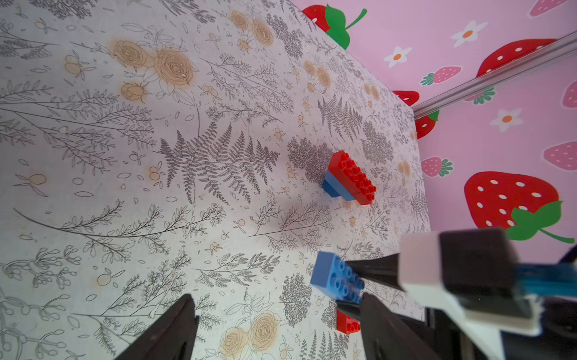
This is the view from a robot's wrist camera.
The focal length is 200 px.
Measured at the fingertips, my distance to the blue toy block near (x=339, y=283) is 0.109 meters.
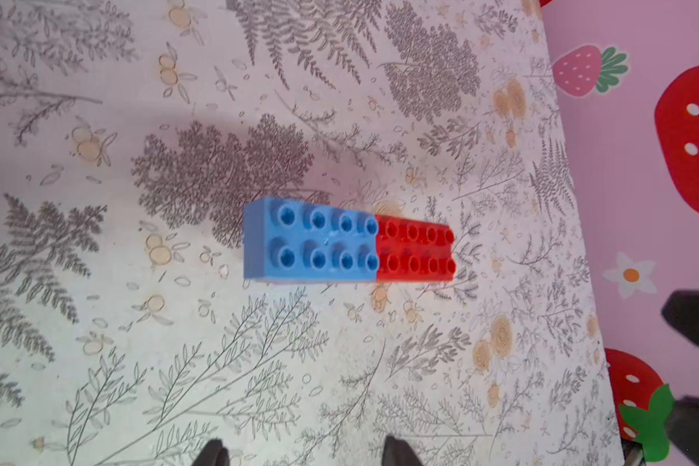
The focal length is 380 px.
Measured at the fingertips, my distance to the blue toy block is 0.085 meters.
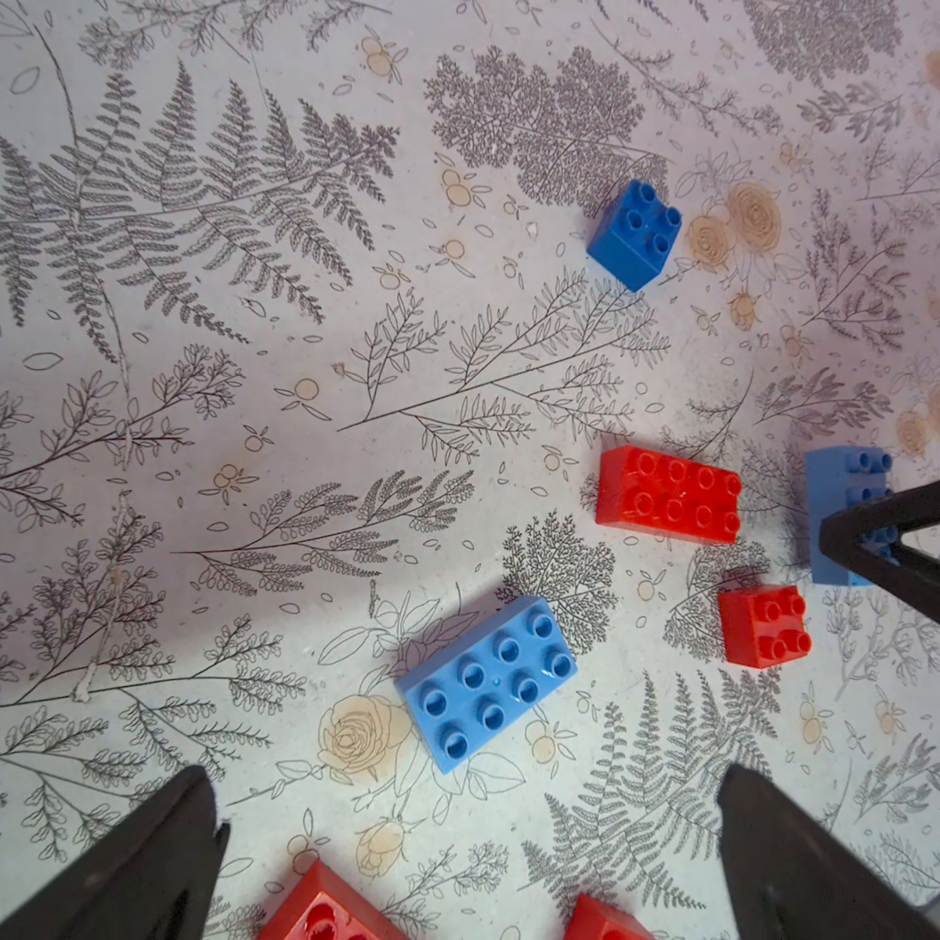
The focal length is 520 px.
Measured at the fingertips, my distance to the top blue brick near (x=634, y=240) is 0.228 meters.
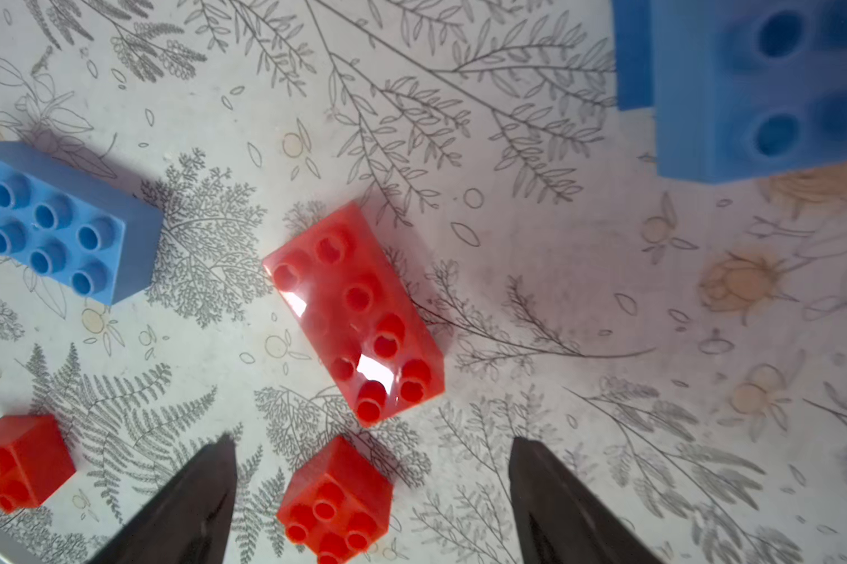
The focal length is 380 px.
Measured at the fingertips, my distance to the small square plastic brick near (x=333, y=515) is 0.056 meters.
